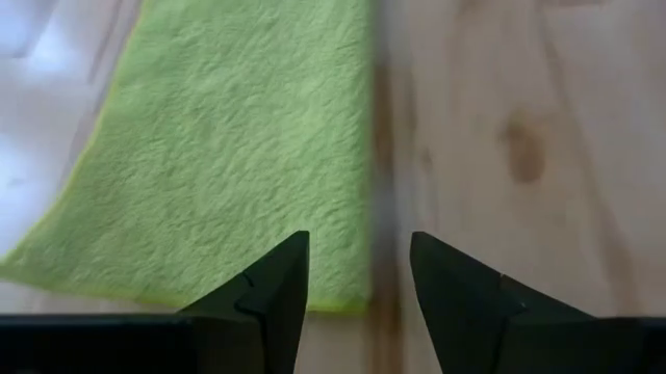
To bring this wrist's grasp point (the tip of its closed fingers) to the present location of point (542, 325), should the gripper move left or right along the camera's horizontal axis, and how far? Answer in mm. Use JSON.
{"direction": "right", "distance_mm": 21}

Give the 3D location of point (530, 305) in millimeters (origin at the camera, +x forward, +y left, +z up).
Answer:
(61, -35, -21)

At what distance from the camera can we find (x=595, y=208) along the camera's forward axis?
6.32 inches

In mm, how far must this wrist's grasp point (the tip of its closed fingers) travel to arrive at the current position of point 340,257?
50

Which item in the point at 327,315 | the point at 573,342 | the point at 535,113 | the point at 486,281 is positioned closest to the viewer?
the point at 573,342

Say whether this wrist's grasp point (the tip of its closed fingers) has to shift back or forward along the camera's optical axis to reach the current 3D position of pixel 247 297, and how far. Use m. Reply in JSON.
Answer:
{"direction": "back", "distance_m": 0.047}

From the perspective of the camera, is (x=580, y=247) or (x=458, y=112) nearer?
(x=580, y=247)

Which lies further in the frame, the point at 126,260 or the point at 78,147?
the point at 78,147

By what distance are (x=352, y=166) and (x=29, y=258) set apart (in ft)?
0.55

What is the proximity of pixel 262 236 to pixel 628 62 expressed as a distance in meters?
0.23

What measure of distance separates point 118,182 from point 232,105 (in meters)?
0.07

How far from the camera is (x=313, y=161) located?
0.581 ft

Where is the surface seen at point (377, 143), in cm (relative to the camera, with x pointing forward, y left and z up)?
(17.9, -2.2, 2.5)

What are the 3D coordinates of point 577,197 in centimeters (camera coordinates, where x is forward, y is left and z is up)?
(16.3, -11.8, -0.4)

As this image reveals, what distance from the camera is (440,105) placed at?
0.610 ft

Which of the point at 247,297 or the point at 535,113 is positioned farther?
the point at 535,113

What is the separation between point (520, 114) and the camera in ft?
0.59

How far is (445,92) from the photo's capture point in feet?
0.62

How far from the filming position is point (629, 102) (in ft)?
0.59

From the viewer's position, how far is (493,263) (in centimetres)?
15.3

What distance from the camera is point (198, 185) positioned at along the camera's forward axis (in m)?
0.18

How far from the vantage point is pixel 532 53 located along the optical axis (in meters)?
0.20

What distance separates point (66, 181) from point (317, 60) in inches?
6.10

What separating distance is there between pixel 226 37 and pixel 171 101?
55mm

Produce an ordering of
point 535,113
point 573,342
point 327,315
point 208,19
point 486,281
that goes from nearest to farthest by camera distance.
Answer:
point 573,342 < point 486,281 < point 327,315 < point 535,113 < point 208,19

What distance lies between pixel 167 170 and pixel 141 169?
15mm

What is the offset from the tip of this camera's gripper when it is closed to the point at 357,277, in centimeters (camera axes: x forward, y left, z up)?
(4.4, 0.0, -2.1)
